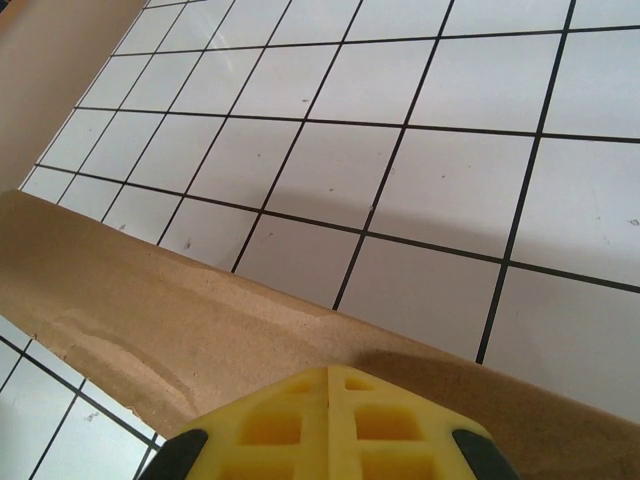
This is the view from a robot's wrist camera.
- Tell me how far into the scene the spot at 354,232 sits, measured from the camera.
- Estimated at 11.9 in.
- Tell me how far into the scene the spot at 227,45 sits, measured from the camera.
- Estimated at 19.1 in.
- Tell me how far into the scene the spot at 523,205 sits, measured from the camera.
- Estimated at 10.3 in.
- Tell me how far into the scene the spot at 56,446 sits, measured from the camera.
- Estimated at 12.7 in.
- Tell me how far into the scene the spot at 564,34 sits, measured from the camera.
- Estimated at 12.0 in.
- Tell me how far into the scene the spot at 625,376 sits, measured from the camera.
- Estimated at 8.0 in.
